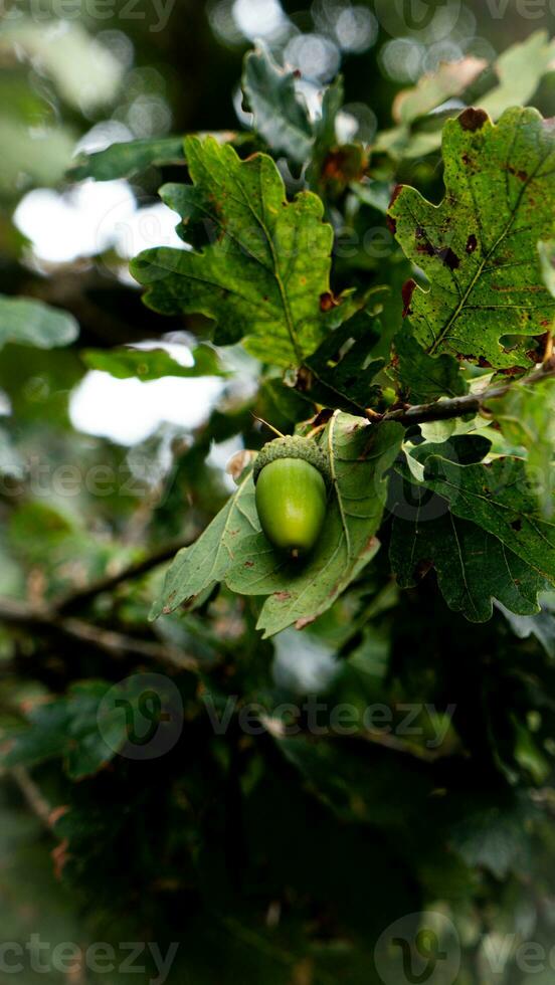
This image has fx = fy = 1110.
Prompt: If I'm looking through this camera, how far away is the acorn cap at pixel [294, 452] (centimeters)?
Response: 23.2

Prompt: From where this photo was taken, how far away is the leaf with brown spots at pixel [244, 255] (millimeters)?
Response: 258

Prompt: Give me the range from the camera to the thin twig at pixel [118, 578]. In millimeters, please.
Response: 413

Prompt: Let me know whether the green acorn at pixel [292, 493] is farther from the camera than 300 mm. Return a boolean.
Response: false

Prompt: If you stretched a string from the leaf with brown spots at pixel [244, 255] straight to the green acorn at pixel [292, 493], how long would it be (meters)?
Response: 0.066

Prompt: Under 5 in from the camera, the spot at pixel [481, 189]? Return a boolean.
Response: false

